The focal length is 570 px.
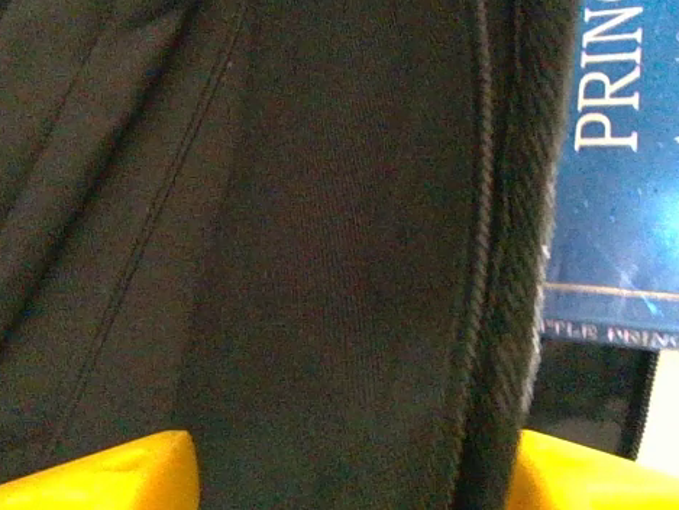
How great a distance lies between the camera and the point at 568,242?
0.12m

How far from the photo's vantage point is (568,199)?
126 millimetres

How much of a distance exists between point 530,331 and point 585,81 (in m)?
0.09

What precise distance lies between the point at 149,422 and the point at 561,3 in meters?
0.16

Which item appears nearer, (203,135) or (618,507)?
(618,507)

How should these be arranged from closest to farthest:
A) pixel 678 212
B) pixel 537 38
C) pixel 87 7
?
pixel 537 38 < pixel 678 212 < pixel 87 7

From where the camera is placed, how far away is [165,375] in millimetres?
177

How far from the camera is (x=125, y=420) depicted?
6.81 inches

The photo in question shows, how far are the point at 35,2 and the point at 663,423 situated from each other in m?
0.30

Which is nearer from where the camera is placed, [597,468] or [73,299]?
[597,468]

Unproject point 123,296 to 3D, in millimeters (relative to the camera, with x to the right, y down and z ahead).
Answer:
(-68, 13, 179)

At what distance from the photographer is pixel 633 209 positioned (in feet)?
0.40

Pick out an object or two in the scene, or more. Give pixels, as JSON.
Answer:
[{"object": "bag", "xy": [301, 264]}]

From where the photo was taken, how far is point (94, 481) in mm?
73

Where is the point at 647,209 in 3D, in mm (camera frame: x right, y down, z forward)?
(65, -10, 120)

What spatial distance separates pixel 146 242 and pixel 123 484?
120 mm

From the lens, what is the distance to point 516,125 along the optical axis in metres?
0.07

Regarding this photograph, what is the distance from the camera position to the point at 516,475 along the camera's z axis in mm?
78
